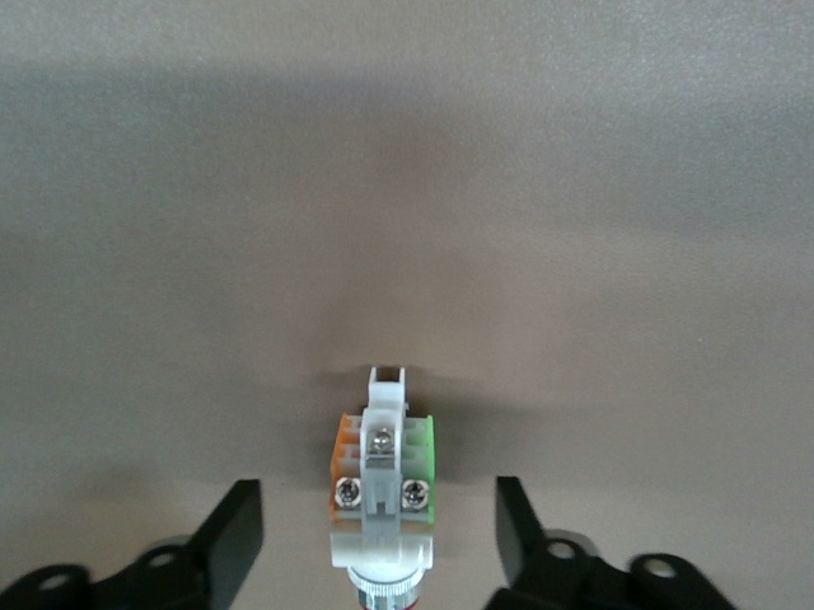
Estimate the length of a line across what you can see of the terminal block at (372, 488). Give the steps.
Actual size ≈ 2.9 cm
Endpoints: (333, 487), (434, 490)
Size in pixels = √((434 − 333)² + (490 − 487)²) = 101 px
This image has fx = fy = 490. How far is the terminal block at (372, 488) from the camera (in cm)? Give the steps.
Depth = focal length × actual size ÷ size in pixels = 490 × 2.9 ÷ 101 = 14.1 cm
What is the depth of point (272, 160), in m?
0.130
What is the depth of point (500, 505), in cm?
14.3
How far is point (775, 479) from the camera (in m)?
0.175
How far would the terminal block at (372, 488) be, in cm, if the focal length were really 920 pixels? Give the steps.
Depth = focal length × actual size ÷ size in pixels = 920 × 2.9 ÷ 101 = 26.4 cm
